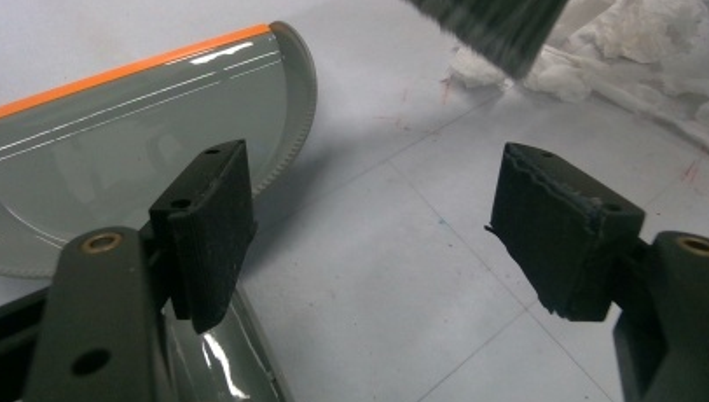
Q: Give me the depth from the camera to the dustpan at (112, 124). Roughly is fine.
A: Its depth is about 20 cm.
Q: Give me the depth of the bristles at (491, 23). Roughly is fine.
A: Its depth is about 16 cm.
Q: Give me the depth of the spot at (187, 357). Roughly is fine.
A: Its depth is about 14 cm.
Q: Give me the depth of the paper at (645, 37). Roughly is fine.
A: Its depth is about 24 cm.
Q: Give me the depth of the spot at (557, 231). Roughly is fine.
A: Its depth is about 9 cm.
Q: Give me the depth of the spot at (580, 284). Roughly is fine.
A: Its depth is about 8 cm.
